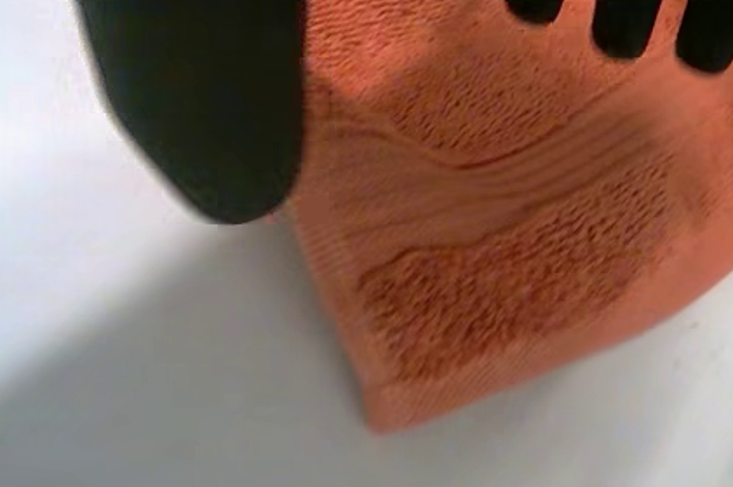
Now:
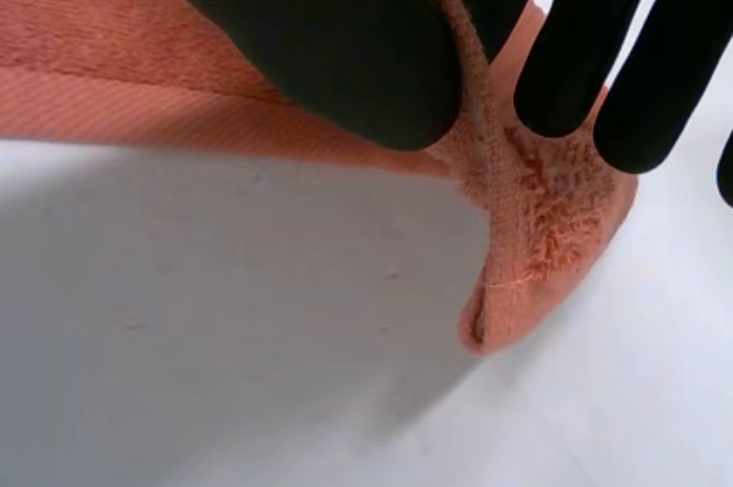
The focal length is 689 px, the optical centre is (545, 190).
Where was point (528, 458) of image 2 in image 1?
[726, 284]
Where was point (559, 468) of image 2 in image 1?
out of view
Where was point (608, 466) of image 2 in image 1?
out of view
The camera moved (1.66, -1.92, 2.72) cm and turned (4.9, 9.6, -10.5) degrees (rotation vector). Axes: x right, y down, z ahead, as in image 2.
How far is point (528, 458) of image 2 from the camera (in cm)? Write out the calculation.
Match in image 1: (726, 284)
Lens distortion: small
Without the rotation = (726, 284) rotated by (-4.9, -9.6, 10.5) degrees = (584, 362)
Parallax in y = 362 - 458 = -96 px
Pixels from centre = 362 - 190 = 172 px
Depth = (focal length · move down - pixels from centre · move ahead) / parallax = (689 · (-1.92) - 172 · 2.72) / (-96) = (-1322.88 - 467.84) / (-96) = -1790.72 / (-96) = 18.7 cm
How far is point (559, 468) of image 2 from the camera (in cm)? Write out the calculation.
Match in image 1: out of view, so can't triangulate
Depth by eye ≈ 18.8 cm
